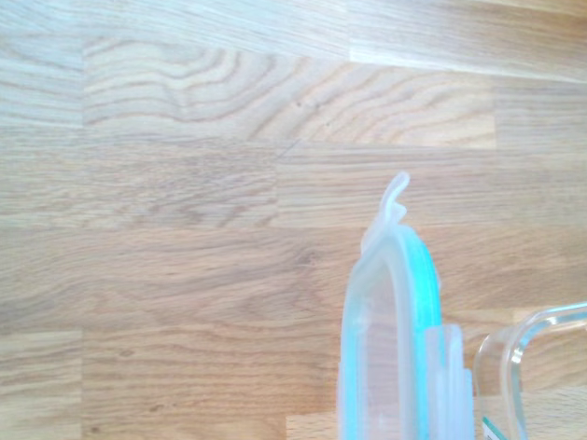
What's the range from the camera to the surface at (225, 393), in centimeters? About 28.9 cm
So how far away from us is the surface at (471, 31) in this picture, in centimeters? About 37.2 cm
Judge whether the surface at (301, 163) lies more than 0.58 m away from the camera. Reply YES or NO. NO
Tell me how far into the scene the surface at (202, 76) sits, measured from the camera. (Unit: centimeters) About 31.1 cm
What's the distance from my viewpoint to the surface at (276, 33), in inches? About 12.9 in
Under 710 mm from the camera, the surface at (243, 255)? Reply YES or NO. YES
